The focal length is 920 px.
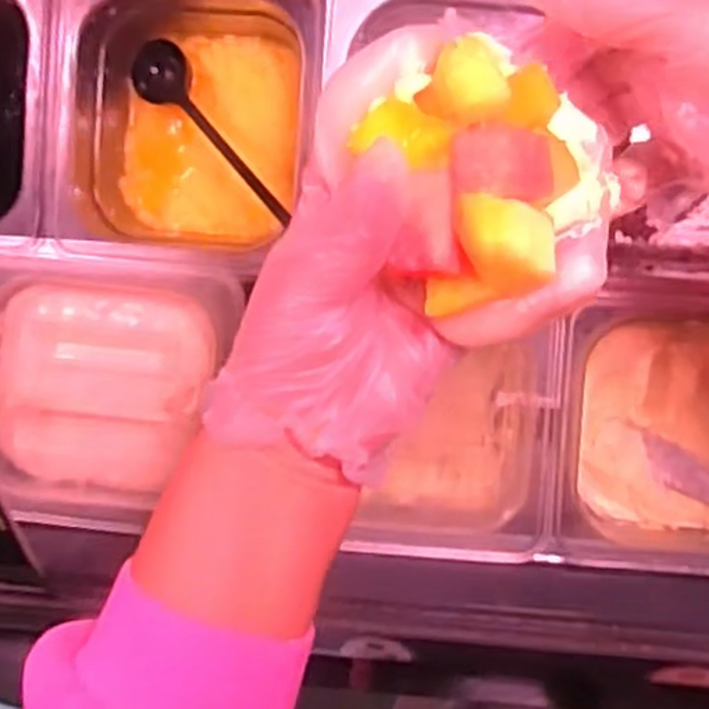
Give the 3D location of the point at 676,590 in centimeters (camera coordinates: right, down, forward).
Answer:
(19.0, 13.8, 54.8)

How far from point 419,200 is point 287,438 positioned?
0.332 ft

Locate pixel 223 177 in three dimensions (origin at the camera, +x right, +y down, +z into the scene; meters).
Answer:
(-0.086, -0.116, 0.603)

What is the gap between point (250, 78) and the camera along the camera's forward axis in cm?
60.0

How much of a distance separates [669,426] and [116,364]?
1.134ft

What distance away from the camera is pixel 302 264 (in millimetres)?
319

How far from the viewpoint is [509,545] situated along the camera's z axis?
0.55m

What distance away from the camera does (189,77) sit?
599 mm

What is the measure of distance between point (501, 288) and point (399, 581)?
0.28 meters

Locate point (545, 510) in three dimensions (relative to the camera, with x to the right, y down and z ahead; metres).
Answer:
(0.111, 0.090, 0.542)

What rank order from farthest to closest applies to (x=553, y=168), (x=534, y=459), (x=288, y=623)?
(x=534, y=459), (x=288, y=623), (x=553, y=168)

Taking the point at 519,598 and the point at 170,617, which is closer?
the point at 170,617

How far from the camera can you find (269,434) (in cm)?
34.4

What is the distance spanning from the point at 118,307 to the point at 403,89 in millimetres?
308

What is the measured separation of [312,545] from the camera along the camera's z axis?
358mm

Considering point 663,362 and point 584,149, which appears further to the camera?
point 663,362

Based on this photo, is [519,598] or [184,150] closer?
[519,598]

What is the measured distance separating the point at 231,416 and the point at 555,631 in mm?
294

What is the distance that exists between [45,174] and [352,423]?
1.008 feet

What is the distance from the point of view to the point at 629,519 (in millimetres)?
568

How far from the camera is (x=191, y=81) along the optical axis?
1.968ft

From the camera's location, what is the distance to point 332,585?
20.96 inches

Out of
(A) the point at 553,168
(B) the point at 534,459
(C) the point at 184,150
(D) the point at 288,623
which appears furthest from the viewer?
(C) the point at 184,150
